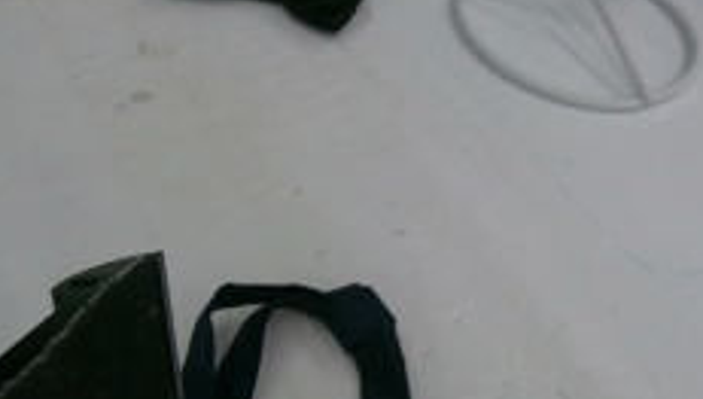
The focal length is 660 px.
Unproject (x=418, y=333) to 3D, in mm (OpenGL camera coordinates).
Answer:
(24, -47, -229)

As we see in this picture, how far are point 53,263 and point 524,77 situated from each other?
21.9 centimetres

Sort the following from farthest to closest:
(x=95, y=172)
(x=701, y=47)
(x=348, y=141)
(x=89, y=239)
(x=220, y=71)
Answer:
(x=701, y=47)
(x=220, y=71)
(x=348, y=141)
(x=95, y=172)
(x=89, y=239)

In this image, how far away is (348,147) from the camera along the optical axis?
286 millimetres

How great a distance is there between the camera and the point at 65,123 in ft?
0.931

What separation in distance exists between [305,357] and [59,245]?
0.098 metres

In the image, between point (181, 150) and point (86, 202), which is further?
point (181, 150)

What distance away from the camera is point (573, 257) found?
254 millimetres

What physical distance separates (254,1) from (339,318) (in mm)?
194

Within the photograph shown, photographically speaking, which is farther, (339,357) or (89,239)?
(89,239)

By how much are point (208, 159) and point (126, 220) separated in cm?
4.2

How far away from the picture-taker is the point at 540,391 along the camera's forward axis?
21.6cm

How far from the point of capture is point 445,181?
0.276 metres

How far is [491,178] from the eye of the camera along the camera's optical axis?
28.0cm

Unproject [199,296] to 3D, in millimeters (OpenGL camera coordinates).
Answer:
(-52, -34, -233)

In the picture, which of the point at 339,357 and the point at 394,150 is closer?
the point at 339,357

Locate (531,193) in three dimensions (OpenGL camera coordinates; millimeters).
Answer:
(76, 3, -275)

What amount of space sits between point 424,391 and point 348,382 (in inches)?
1.00

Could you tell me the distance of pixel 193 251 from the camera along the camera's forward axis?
24.6 centimetres

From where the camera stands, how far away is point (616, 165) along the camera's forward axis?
0.951ft

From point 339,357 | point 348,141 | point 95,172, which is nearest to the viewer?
point 339,357

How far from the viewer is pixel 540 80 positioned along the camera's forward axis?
1.068 ft

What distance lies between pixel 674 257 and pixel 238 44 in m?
0.218
